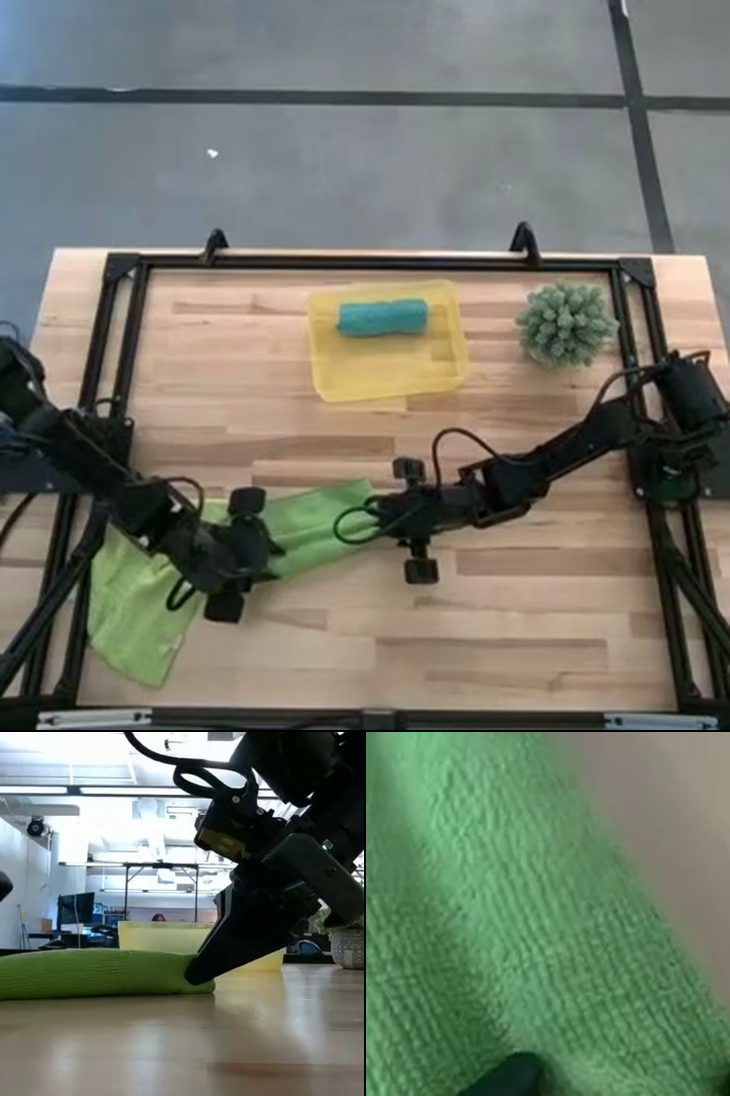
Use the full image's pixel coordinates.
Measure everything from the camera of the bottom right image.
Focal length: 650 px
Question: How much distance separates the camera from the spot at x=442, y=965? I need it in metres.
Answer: about 0.115 metres

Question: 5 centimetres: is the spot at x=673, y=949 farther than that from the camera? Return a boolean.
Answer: true

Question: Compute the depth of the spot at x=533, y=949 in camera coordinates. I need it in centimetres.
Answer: about 11.2 centimetres

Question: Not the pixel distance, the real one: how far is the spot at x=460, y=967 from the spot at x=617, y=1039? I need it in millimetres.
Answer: about 31 millimetres

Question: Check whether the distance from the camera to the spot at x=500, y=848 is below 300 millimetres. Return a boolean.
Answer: true

